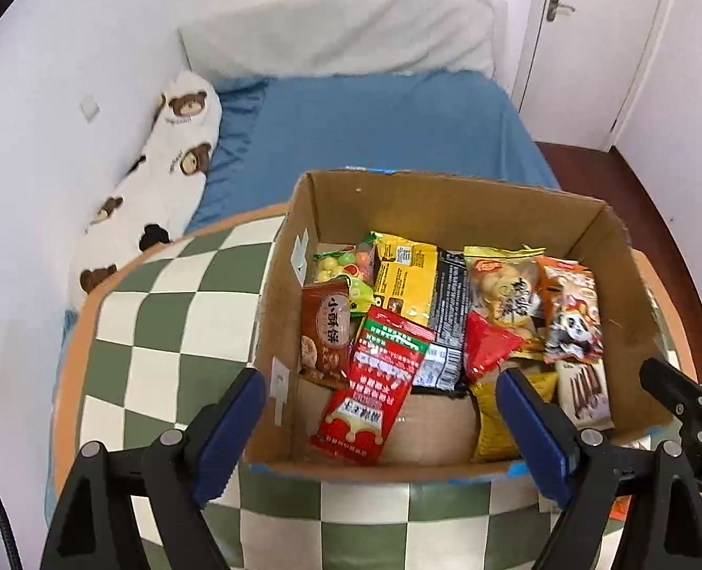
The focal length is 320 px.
At what distance from the camera does the point at (489, 366) appear?
(A) 23.7 centimeters
(B) 39.8 centimeters
(C) 66.6 centimeters
(D) 111.5 centimeters
A

Using depth, how far is the point at (642, 355) from the point at (454, 404)?
(A) 18.6 centimeters
(B) 31.0 centimeters
A

Is it the case that the point at (558, 457) is closer to the camera than the point at (504, 258)?
(A) No
(B) Yes
B

In this picture, how far from the camera is the point at (454, 404)?
(A) 26.0 centimeters
(B) 13.5 centimeters
A

